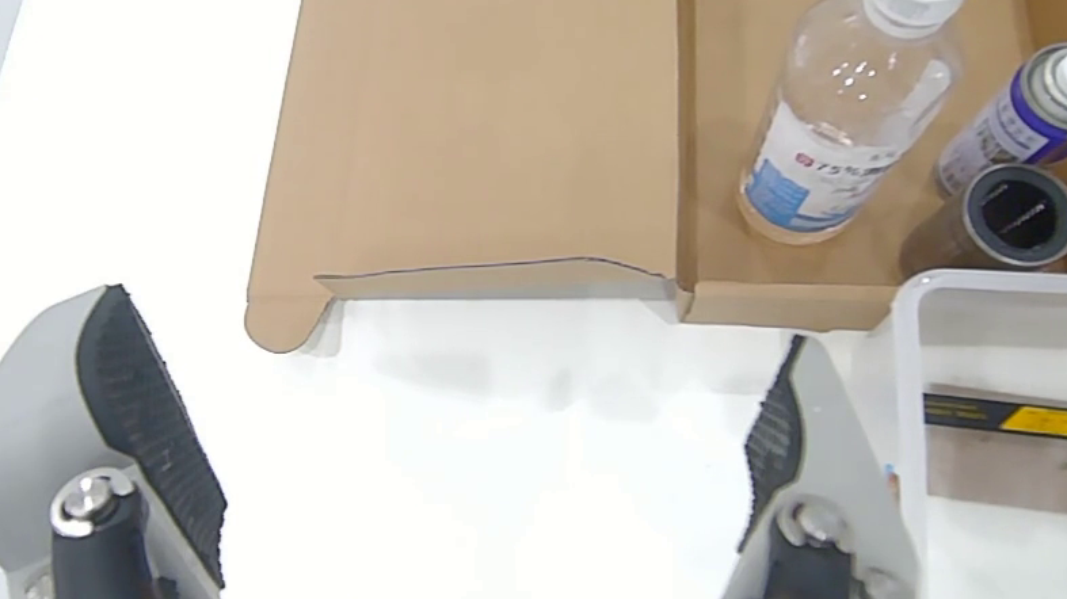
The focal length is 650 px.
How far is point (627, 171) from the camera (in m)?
0.337
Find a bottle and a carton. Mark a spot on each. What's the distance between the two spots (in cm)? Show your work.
Bottle: at (857, 98), depth ≈ 24.3 cm
Carton: at (506, 41), depth ≈ 39.5 cm
Difference in the image plane ≈ 15.5 cm
Depth difference = 39.5 − 24.3 = 15.2 cm
Distance = √(difference in the image plane² + depth difference²) = √(15.5² + 15.2²) = 21.7 cm
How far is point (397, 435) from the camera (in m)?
0.391
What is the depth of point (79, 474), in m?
0.085
